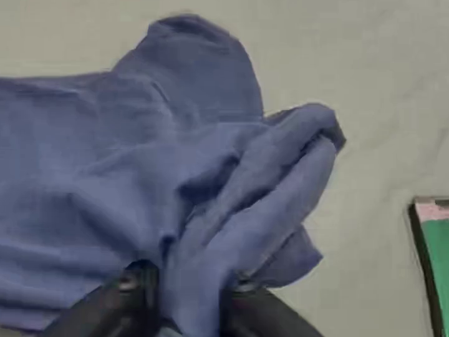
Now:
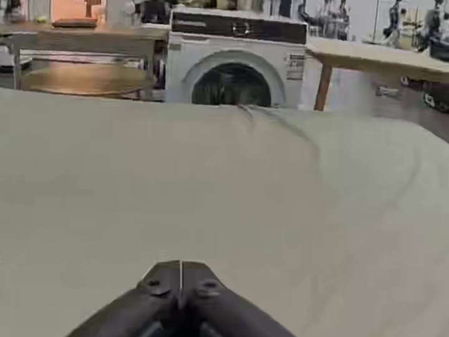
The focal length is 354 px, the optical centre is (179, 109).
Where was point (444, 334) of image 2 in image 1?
[401, 178]
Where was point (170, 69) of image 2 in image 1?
out of view
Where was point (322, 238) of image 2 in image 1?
[268, 60]
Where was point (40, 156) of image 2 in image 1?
out of view
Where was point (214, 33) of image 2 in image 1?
out of view
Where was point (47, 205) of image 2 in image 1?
out of view
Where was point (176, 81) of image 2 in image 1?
out of view
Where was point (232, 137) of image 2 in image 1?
out of view
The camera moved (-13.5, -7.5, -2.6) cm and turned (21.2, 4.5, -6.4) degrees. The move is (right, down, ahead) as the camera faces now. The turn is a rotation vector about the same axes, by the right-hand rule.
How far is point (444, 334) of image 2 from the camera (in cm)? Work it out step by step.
Match in image 1: (401, 178)
Lens distortion: too large to triangulate
Depth: about 28.3 cm
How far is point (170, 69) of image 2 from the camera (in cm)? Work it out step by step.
Match in image 1: out of view, so can't triangulate
Depth: about 149.2 cm
